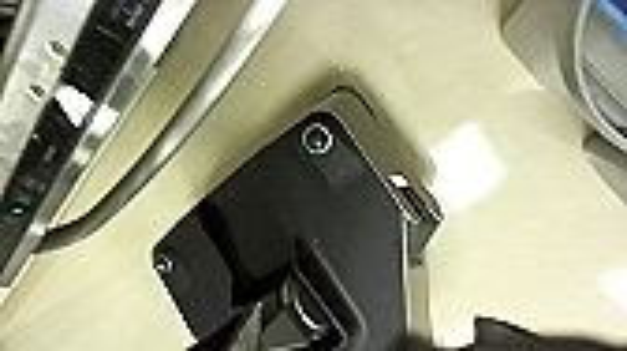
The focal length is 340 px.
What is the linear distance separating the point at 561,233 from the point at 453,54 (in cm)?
47.5

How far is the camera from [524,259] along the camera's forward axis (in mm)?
802

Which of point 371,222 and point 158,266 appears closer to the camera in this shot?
point 371,222

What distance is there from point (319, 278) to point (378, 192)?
0.207 m

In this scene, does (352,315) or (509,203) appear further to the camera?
(509,203)

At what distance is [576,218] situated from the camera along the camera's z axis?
0.749 meters

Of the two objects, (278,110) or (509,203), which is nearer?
(509,203)

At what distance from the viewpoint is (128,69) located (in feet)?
0.870

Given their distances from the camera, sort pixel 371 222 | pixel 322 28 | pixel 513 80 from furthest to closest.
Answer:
pixel 322 28, pixel 513 80, pixel 371 222

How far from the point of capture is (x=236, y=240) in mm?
784

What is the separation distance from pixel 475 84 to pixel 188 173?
0.869 meters

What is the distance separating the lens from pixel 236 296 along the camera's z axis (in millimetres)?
745

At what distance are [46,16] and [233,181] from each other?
562mm

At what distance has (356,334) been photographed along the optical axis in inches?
24.70

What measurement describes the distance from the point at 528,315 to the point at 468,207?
312mm

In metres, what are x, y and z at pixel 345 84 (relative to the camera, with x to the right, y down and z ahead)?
(0.081, -0.228, 0.845)

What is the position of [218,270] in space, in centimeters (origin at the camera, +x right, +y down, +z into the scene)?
(-21.6, 21.9, 77.2)

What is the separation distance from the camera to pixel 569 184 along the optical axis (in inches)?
29.03

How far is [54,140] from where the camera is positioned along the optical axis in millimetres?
287

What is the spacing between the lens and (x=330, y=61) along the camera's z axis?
84.5 cm

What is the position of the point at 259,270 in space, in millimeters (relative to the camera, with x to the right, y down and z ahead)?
(-118, 213, 748)

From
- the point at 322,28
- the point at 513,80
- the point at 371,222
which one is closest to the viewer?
the point at 371,222

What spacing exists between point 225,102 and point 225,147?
13.4cm
